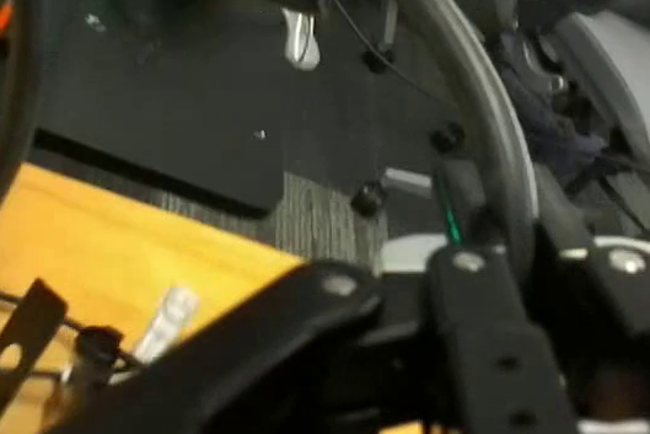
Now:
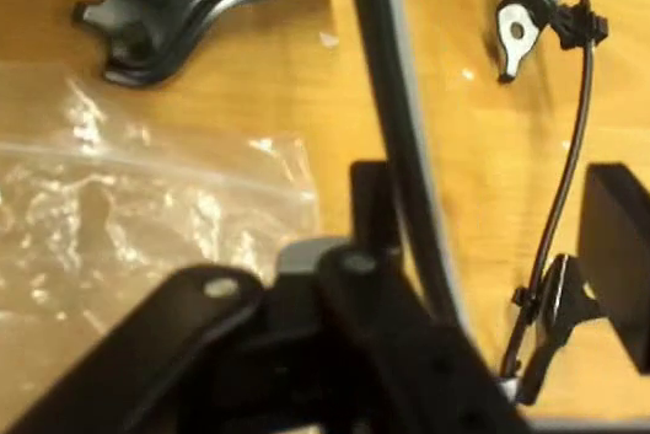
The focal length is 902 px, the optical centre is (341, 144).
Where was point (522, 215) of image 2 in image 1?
out of view
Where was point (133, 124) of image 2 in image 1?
out of view
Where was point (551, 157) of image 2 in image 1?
out of view
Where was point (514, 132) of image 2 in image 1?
out of view
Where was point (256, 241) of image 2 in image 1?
out of view
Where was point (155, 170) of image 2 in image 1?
out of view
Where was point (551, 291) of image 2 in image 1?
out of view
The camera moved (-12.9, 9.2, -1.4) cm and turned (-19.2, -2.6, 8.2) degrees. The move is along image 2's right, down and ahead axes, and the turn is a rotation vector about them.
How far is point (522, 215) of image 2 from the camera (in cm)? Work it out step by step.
In image 1: out of view, so can't triangulate
Estimated depth ≈ 34.4 cm
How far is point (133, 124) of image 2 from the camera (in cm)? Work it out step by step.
In image 1: out of view, so can't triangulate
Estimated depth ≈ 29.9 cm
